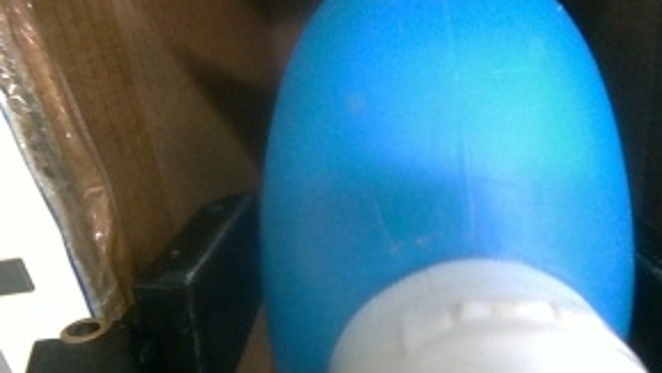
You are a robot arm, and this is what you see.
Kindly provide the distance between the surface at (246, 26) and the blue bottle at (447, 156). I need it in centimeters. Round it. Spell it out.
twelve centimetres
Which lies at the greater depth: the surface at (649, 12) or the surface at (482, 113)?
the surface at (649, 12)
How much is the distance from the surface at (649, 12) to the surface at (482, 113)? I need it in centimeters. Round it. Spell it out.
five centimetres
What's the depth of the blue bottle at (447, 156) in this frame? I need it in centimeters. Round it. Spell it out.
seven centimetres
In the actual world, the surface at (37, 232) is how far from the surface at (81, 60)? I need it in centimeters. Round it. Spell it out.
twenty-five centimetres
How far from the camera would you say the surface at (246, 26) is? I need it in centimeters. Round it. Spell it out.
seventeen centimetres
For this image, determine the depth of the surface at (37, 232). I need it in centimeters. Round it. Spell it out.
twenty-eight centimetres
